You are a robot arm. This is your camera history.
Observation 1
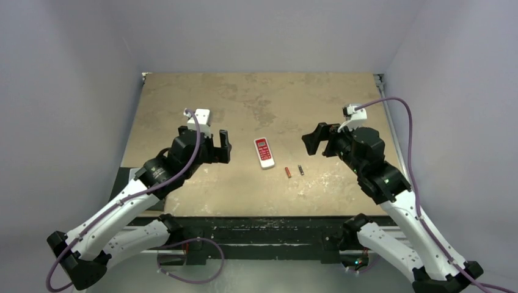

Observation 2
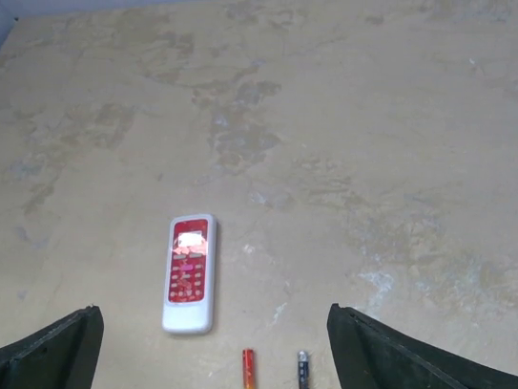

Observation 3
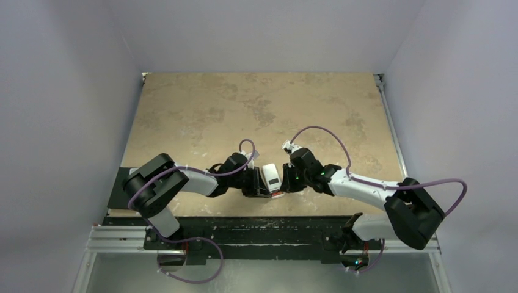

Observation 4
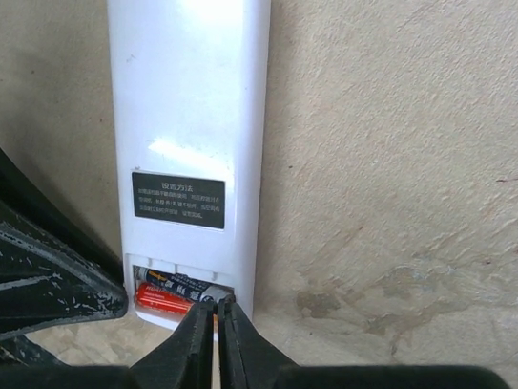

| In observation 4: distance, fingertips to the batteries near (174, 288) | 23 millimeters |
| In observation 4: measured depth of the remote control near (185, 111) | 136 millimeters |
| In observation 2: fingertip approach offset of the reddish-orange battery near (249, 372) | 90 millimeters |
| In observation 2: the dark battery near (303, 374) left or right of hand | Right |
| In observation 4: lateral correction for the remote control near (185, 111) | Left: 10 millimeters |
